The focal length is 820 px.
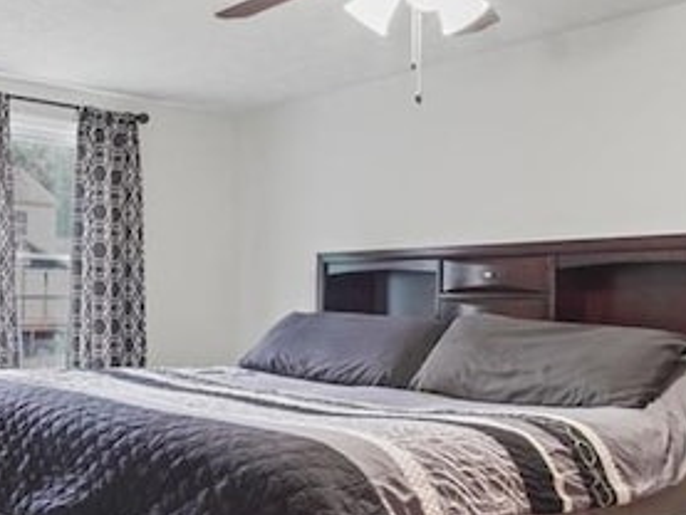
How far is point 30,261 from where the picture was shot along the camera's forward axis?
4.31 metres

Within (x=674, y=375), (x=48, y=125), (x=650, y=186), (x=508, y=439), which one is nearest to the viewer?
(x=508, y=439)

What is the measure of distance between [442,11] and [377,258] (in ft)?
6.69

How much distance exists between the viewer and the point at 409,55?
4.06 m

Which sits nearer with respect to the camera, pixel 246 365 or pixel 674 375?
pixel 674 375

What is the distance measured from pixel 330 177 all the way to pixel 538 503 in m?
3.01

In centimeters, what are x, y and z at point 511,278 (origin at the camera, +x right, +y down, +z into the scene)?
(71, 10, 374)

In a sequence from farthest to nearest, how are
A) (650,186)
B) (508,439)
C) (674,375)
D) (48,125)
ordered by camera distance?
(48,125) → (650,186) → (674,375) → (508,439)

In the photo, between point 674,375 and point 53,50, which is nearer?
point 674,375

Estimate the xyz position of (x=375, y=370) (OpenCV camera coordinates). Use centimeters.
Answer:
(12, 46, 335)

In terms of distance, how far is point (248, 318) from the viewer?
509cm

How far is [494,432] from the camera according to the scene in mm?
2021

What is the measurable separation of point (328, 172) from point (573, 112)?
142 centimetres

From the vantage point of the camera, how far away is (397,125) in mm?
4390

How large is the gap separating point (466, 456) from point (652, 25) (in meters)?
2.37

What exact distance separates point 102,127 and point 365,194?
4.91 ft

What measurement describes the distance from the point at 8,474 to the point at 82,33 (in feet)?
6.82

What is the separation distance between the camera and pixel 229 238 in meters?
5.17

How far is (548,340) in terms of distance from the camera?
3070mm

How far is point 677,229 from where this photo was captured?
11.3 ft

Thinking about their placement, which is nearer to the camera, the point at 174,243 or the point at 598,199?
the point at 598,199

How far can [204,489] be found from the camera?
5.34 feet

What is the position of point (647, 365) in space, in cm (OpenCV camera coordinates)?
(95, 35, 279)
